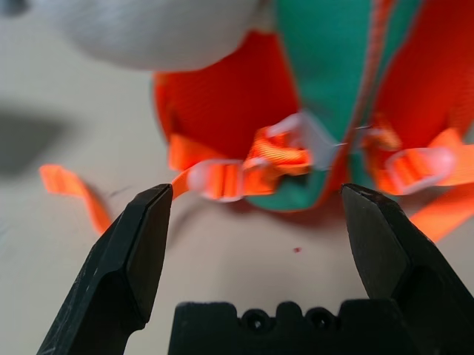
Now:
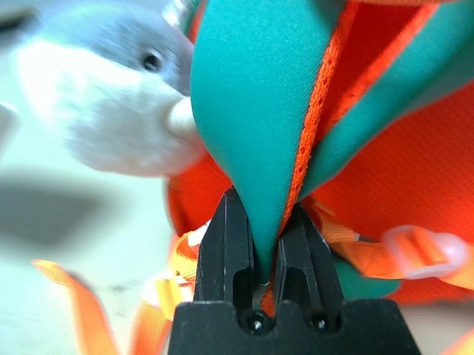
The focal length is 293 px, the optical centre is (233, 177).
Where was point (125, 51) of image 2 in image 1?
out of view
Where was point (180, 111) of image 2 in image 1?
out of view
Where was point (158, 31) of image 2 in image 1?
out of view
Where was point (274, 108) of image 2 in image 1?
out of view
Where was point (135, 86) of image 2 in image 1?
out of view
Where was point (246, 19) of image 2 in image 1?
out of view
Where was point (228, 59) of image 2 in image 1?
out of view
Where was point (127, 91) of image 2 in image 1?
out of view
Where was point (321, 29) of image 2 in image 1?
out of view
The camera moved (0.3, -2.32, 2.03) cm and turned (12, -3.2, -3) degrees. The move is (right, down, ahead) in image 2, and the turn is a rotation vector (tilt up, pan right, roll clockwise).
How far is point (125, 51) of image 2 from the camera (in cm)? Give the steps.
In image 1: out of view, so can't triangulate
Depth by eye ~ 9.1 cm
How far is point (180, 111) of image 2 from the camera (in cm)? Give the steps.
In image 1: out of view, so can't triangulate
Depth by eye ~ 10.0 cm
